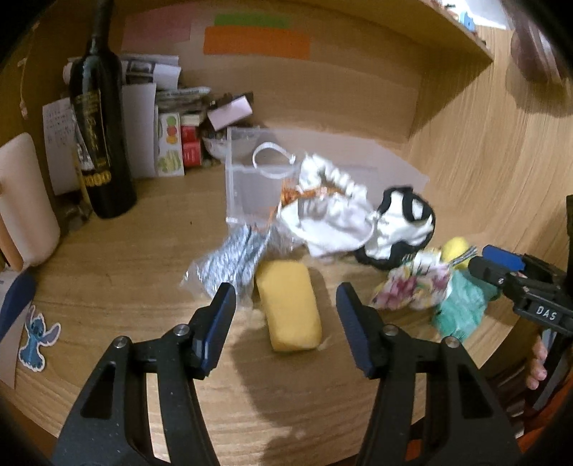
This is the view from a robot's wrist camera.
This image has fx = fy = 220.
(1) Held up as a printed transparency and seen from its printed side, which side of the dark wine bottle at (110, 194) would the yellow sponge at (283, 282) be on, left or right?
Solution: right
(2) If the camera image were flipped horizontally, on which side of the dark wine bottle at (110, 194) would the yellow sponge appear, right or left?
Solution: left
